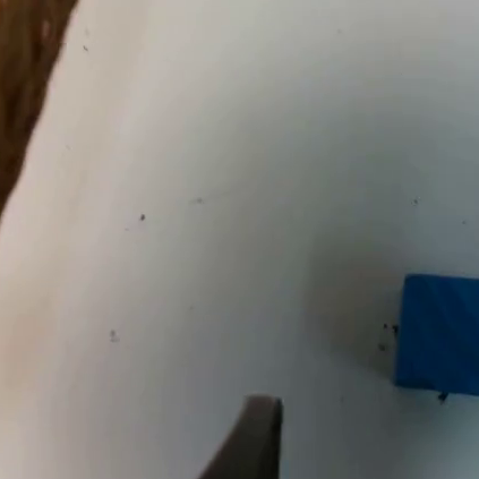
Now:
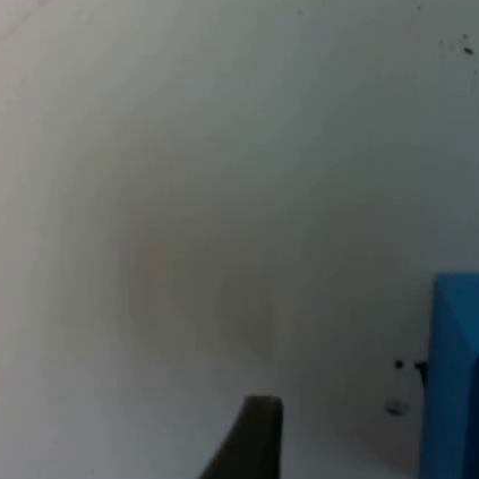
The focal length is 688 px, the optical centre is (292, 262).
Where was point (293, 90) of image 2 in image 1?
[358, 220]
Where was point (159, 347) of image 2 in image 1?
[294, 319]
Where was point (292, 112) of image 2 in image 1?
[357, 228]
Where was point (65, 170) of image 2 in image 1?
[265, 245]
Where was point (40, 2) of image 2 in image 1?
[265, 184]
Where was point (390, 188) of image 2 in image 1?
[393, 258]
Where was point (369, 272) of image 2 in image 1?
[384, 291]
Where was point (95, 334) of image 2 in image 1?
[267, 312]
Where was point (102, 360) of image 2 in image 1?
[269, 324]
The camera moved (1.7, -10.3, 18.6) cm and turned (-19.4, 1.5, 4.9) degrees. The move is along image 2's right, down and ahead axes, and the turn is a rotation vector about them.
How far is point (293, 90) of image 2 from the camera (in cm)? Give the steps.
Same point in image 1: (358, 220)
Lens distortion: small
Without the rotation = (358, 220) rotated by (19.4, -1.5, -4.9) degrees = (330, -33)
Disparity in y = -33 - 90 = -123 px
Pixels from centre = -33 - 262 = -295 px
Depth = (focal length * move down - pixels from centre * move ahead) / disparity = (688 * (-10.3) - (-295) * 18.6) / (-123) = (-7086.4 - (-5487)) / (-123) = -1599.4 / (-123) = 13.0 cm
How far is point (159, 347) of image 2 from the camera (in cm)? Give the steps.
Same point in image 1: (294, 319)
Lens distortion: small
Without the rotation = (294, 319) rotated by (19.4, -1.5, -4.9) degrees = (270, 83)
Disparity in y = 83 - 347 = -264 px
Pixels from centre = 83 - 262 = -179 px
Depth = (focal length * move down - pixels from centre * move ahead) / disparity = (688 * (-10.3) - (-179) * 18.6) / (-264) = (-7086.4 - (-3329.4)) / (-264) = -3757 / (-264) = 14.2 cm
